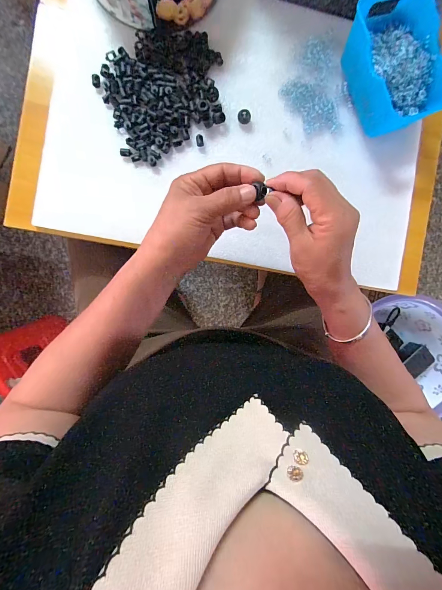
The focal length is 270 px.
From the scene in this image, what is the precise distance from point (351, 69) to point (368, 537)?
49.3cm

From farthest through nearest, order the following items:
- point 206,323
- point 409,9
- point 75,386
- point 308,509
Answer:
point 206,323 > point 409,9 > point 75,386 > point 308,509

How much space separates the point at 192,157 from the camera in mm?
382

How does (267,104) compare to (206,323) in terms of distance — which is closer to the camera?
(267,104)

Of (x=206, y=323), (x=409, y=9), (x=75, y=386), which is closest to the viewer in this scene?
(x=75, y=386)

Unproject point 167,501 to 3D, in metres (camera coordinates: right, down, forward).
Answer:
(-0.029, 0.113, 0.150)

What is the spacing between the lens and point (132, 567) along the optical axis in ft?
0.412

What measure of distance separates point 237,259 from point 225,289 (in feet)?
1.685

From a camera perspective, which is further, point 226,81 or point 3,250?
point 3,250

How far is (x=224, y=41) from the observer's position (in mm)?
376

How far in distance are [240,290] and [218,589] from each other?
794 mm

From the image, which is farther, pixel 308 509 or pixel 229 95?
pixel 229 95

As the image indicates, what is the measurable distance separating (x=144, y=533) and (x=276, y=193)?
24.9 cm

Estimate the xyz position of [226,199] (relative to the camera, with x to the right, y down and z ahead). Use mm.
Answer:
(5, -85, 243)

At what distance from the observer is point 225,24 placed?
0.374 meters

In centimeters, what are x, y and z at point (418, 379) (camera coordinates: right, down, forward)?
(52.0, 22.2, 68.5)

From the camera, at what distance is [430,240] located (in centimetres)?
94.7

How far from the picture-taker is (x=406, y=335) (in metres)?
0.701

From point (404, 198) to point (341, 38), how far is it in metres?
0.241

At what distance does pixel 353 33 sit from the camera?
13.17 inches

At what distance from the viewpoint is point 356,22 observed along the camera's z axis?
1.066ft

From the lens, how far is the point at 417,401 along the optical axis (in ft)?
1.024

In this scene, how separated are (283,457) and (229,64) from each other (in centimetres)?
47.6
